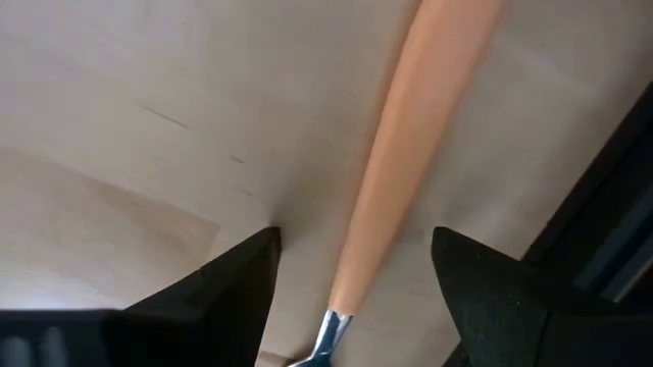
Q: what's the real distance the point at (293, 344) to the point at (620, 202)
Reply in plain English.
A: The real-world distance between the point at (293, 344) and the point at (620, 202) is approximately 13.0 centimeters.
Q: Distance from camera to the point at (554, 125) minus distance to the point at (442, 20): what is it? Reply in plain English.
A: The point at (554, 125) is more remote from the camera than the point at (442, 20) by 2.3 centimeters.
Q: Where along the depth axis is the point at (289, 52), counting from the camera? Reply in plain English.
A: The distance from the camera to the point at (289, 52) comes out to 9.4 centimeters.
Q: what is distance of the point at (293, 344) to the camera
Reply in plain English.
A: Looking through the camera, the point at (293, 344) is about 13.2 centimeters away.
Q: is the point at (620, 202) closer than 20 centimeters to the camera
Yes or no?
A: yes
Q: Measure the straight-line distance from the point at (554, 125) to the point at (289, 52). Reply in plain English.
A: Measured point to point, the point at (554, 125) and the point at (289, 52) are 9.3 centimeters apart.
